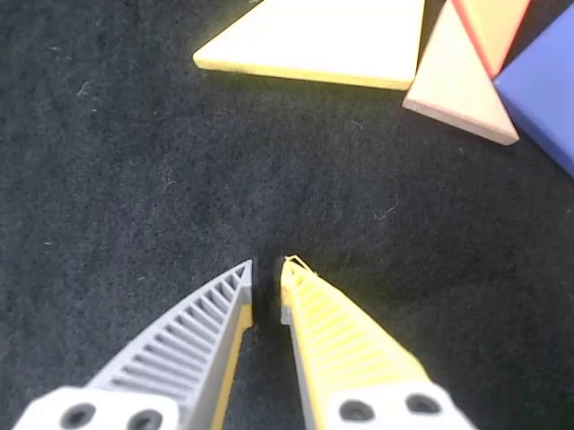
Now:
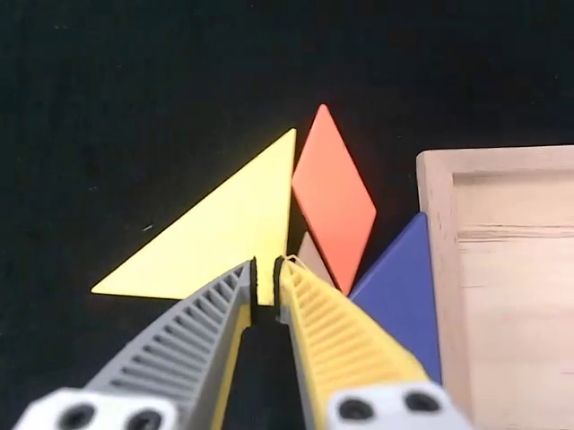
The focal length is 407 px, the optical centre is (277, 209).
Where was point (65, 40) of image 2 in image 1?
out of view
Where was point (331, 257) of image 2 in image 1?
[481, 25]
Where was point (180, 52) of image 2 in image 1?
out of view
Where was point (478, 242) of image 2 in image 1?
out of view
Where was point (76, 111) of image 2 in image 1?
out of view
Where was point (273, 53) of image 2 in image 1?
out of view
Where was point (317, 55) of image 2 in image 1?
out of view
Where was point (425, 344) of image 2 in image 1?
out of view
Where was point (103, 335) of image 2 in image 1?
[203, 110]
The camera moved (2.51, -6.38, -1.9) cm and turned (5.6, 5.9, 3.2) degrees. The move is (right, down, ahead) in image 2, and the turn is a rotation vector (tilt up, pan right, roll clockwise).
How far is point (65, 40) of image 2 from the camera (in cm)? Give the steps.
Same point in image 1: out of view, so can't triangulate
Depth by eye ≈ 16.7 cm
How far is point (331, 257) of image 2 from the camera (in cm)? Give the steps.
Same point in image 1: (481, 25)
Lens distortion: small
Without the rotation = (481, 25) rotated by (-5.6, -5.9, -3.2) degrees = (416, 69)
Shift in y = 69 - 257 = -188 px
Pixels from centre = 69 - 209 = -140 px
Depth = (focal length × move down - pixels from centre × move ahead) / shift = (407 × (-6.38) - (-140) × (-1.9)) / (-188) = (-2596.66 - 266) / (-188) = -2862.66 / (-188) = 15.2 cm
